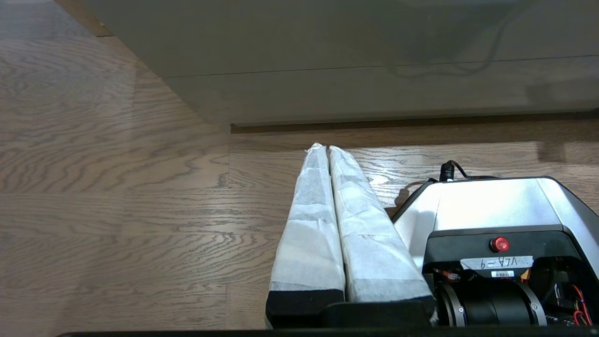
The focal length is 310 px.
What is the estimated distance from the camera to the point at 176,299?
2.738 ft

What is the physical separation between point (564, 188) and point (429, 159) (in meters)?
0.326

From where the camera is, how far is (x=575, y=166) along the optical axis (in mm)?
847

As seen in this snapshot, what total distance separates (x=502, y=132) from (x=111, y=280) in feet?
3.924

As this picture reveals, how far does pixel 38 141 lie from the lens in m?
0.948

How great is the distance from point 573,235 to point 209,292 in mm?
838

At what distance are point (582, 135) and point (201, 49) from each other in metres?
1.034

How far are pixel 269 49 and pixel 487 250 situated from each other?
540 mm

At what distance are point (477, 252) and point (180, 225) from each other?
29.23 inches

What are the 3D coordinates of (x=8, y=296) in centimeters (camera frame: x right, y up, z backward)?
(-84.3, -35.4, -86.5)

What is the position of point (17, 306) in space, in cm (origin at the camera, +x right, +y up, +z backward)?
(-81.1, -37.8, -85.9)

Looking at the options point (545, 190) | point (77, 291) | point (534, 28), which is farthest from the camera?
point (77, 291)

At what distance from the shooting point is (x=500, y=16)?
0.438 meters

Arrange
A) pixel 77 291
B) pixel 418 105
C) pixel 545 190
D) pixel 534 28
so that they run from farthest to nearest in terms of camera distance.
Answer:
pixel 77 291 → pixel 418 105 → pixel 545 190 → pixel 534 28

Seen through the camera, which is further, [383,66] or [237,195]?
[237,195]

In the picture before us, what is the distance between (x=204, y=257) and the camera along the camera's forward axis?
0.851 metres

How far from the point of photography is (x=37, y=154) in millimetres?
941

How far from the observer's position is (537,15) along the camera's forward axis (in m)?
0.442

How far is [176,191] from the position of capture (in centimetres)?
89.1

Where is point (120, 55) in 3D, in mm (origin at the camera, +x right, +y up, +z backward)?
(-597, 388, -990)

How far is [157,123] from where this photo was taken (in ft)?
3.073

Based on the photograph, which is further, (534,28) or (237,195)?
(237,195)

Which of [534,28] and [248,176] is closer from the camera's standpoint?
[534,28]
